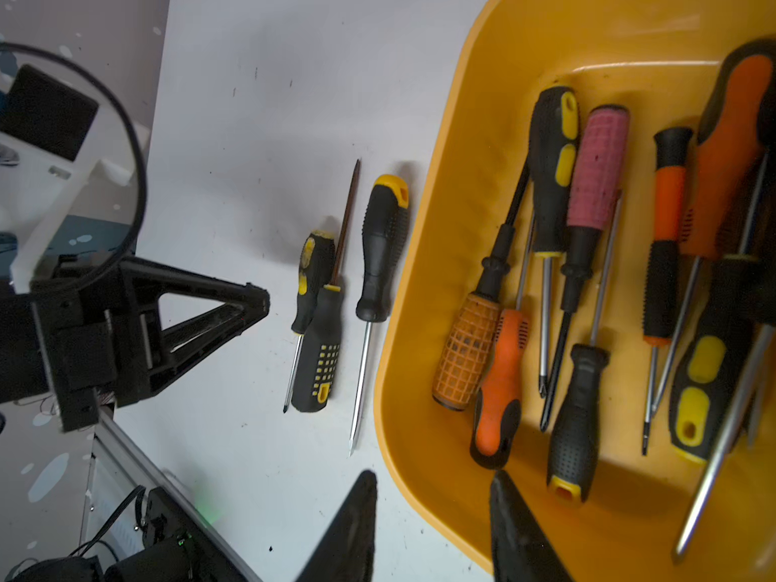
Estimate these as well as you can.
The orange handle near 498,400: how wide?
To grasp the orange handle near 498,400, the gripper must open about 0.021 m.
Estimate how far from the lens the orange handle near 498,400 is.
The distance between the camera and the orange handle near 498,400 comes out to 0.181 m.
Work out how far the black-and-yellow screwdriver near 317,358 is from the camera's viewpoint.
From the viewpoint of this photo, the black-and-yellow screwdriver near 317,358 is 0.253 m away.
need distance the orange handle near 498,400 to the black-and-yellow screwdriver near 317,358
The distance separating the orange handle near 498,400 and the black-and-yellow screwdriver near 317,358 is roughly 0.140 m.
